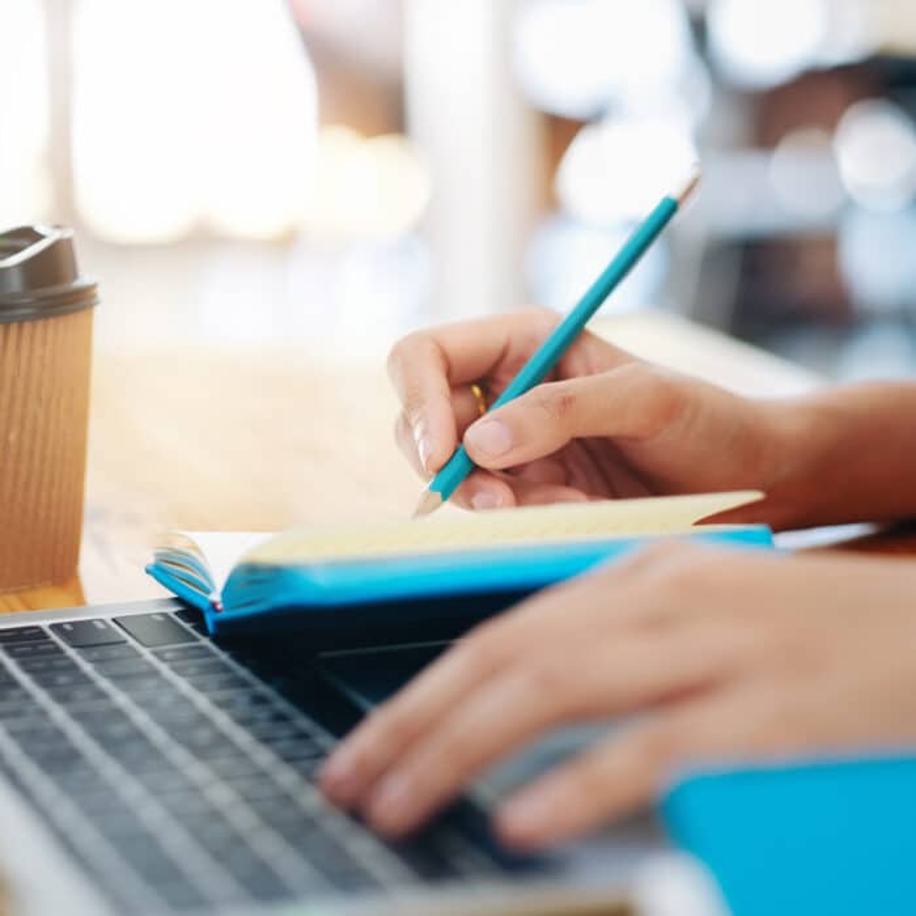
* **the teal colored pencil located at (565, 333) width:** 0.008 m
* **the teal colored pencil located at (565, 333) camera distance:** 0.927 m
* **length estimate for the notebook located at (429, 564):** 0.173 m
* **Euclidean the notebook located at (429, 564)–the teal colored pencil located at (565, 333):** 0.276 m
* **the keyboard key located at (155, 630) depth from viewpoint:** 0.755 m
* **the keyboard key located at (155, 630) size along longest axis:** 0.026 m
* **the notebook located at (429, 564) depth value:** 0.666 m
